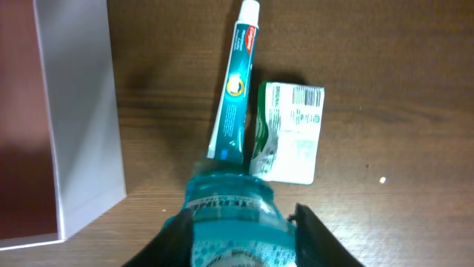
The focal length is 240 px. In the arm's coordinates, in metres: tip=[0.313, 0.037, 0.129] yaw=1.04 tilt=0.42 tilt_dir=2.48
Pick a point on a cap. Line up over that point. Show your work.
Cap: pixel (250, 19)
Where the gripper would land: (227, 166)
Offset right in the image ≈ 0.021 m
Offset up in the image ≈ 0.133 m
Image right, in the arm's axes = (cos(yaw), sin(yaw)) = (cos(1.04), sin(1.04)) = (0.506, 0.862)
Image up, in the arm's axes = (-sin(yaw), cos(yaw)) = (-0.862, 0.506)
Move = offset right × image right + offset up × image up = 0.021 × (0.506, 0.862) + 0.133 × (-0.862, 0.506) = (-0.104, 0.085) m
New position = tip + move = (0.313, 0.037) + (-0.104, 0.085) = (0.209, 0.122) m
Distance to move = √((-0.104)² + 0.085²) = 0.134 m
Already lined up (within 0.02 m)? 0.134 ≥ 0.02, so no
